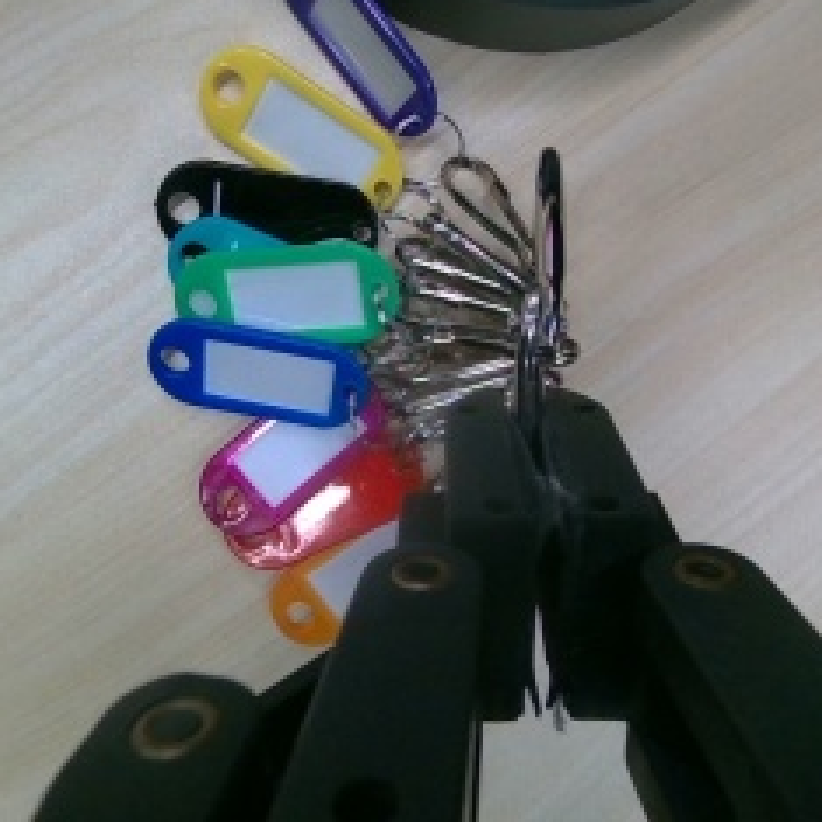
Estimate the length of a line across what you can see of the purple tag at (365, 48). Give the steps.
Physical size ~ 1.6 cm
Opposite edges: (339, 68), (395, 26)
Size in the image = sqrt((395 - 339)**2 + (68 - 26)**2) = 70 px
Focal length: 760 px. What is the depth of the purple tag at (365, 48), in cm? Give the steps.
Depth = focal length * physical size / size in the image = 760 * 1.6 / 70 = 17.4 cm
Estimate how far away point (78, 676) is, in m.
0.17
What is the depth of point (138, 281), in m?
0.17
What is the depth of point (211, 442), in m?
0.17
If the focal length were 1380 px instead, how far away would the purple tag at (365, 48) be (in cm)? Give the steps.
Depth = focal length * physical size / size in the image = 1380 * 1.6 / 70 = 31.5 cm
